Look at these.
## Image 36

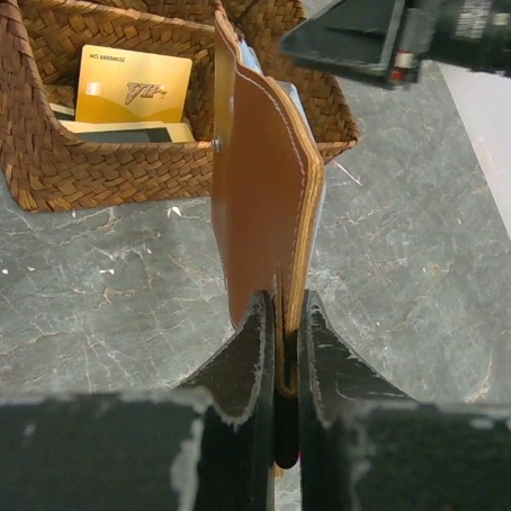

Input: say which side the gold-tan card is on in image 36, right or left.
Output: Left.
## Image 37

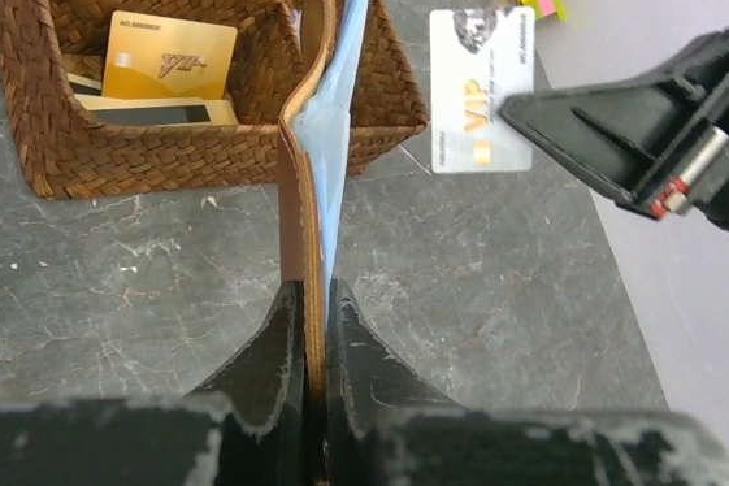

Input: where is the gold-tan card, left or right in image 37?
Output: Left.
